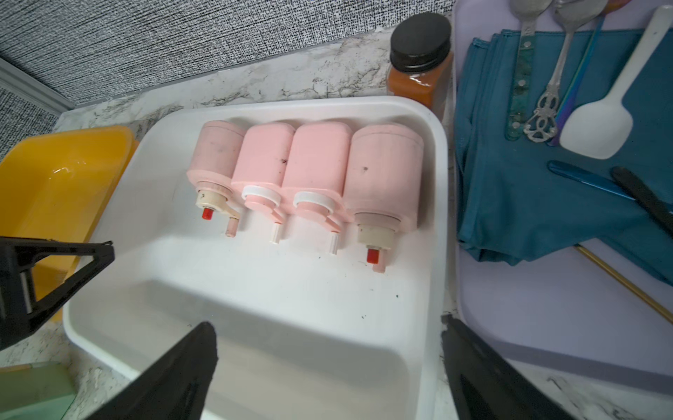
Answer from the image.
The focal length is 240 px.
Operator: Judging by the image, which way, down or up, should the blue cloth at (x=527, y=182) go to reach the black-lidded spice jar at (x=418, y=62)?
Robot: up
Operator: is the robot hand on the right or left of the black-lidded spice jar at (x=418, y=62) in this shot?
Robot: left
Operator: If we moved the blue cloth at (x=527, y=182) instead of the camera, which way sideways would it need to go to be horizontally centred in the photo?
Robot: left
